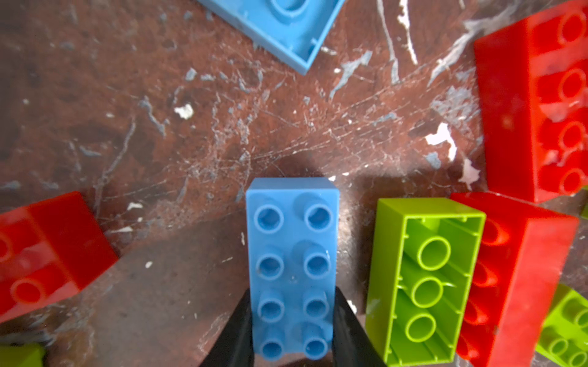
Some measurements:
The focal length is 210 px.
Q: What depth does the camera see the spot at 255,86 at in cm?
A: The spot at 255,86 lies at roughly 8.0 centimeters from the camera.
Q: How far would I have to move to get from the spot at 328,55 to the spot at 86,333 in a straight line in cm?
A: The estimated distance from the spot at 86,333 to the spot at 328,55 is 15.7 centimeters.
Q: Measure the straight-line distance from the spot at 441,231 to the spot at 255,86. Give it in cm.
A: The spot at 441,231 and the spot at 255,86 are 9.6 centimeters apart.
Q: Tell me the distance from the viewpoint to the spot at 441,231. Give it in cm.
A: Relative to the camera, the spot at 441,231 sits at a depth of 8.9 centimeters.
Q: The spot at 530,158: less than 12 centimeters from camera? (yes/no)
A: Yes.
